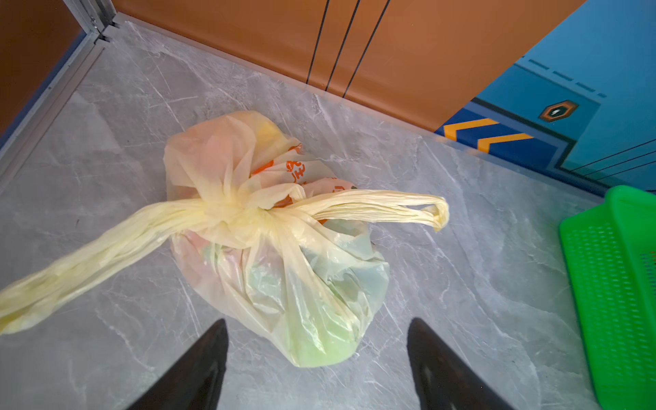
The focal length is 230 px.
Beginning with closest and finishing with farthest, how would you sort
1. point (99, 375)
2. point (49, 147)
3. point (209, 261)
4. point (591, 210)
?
point (209, 261) < point (99, 375) < point (49, 147) < point (591, 210)

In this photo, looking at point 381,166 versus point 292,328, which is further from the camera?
point 381,166

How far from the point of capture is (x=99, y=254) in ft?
0.559

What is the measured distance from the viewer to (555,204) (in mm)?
481

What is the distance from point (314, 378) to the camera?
277mm

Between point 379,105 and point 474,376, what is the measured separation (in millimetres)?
445

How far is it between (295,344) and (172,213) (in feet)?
0.487

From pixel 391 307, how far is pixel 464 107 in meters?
0.349

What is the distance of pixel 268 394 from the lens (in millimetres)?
260

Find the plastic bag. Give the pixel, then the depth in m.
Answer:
(284, 270), 0.206 m

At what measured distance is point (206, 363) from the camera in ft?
0.243

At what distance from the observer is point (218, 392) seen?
0.274ft

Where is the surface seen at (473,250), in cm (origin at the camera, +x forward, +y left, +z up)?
(39.2, -26.1, -7.9)

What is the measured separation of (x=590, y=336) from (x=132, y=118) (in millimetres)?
773

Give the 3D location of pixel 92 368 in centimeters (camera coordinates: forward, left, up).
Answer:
(22.9, 22.7, -15.6)

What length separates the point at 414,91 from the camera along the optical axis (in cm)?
40.3

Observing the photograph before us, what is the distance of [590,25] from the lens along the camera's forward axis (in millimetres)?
278

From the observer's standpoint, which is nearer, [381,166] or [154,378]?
[154,378]
